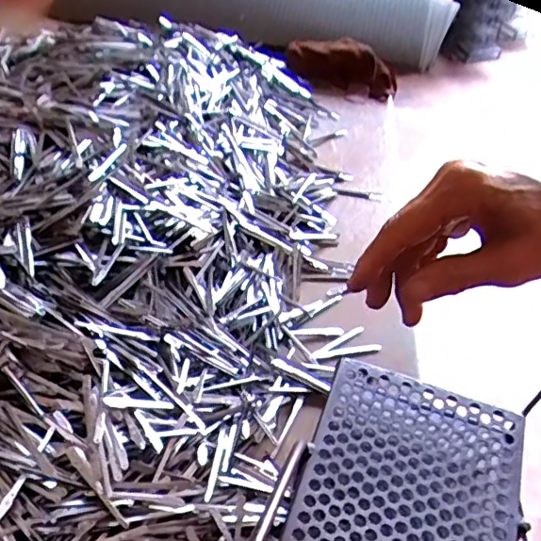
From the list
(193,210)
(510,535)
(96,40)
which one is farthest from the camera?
(96,40)

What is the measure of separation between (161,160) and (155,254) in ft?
0.443

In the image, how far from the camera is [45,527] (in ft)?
1.217

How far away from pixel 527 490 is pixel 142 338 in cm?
87.3

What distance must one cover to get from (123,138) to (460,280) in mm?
411

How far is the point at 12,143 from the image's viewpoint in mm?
535

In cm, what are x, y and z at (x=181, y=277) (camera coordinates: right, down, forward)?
(-8.3, 0.7, 53.4)

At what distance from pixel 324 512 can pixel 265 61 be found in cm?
64.0

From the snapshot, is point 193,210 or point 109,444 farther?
point 193,210

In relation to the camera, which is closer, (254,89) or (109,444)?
(109,444)

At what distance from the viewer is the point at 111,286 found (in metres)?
0.490

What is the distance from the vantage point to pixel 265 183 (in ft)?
2.136

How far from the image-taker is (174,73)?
28.96 inches

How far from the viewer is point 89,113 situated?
1.954 feet

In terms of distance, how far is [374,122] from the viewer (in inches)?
29.80

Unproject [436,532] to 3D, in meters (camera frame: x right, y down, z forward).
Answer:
(0.109, 0.171, 0.374)

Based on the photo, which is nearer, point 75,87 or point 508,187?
point 508,187

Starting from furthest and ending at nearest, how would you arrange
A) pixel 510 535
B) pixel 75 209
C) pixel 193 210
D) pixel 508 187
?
pixel 193 210 → pixel 75 209 → pixel 510 535 → pixel 508 187

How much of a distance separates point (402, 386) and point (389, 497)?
0.290 ft

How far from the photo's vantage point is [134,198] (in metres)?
0.522

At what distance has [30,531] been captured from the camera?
0.366 metres

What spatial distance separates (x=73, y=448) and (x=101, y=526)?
55 millimetres

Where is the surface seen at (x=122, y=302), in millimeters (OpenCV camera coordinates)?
(-123, 26, 475)
